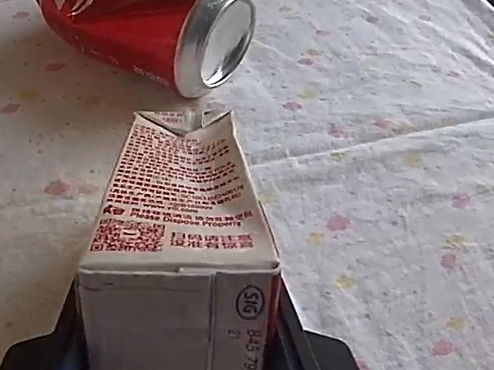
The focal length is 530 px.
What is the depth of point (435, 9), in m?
0.356
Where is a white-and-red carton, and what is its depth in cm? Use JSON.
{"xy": [181, 263], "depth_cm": 8.9}
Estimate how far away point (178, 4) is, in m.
0.235
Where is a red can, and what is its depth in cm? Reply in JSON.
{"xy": [143, 4], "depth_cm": 24.7}
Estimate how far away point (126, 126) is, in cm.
25.1
